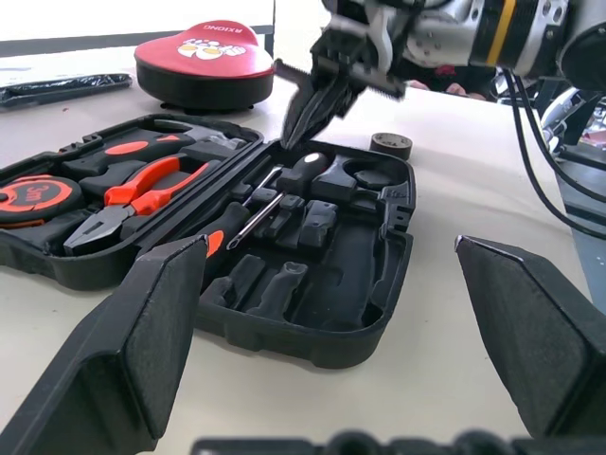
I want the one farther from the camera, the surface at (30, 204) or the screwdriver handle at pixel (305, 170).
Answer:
the screwdriver handle at pixel (305, 170)
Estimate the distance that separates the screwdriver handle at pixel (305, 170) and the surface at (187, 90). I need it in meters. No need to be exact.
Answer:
0.25 m
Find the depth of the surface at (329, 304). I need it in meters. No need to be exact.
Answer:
0.21 m
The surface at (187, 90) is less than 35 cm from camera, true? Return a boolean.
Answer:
false
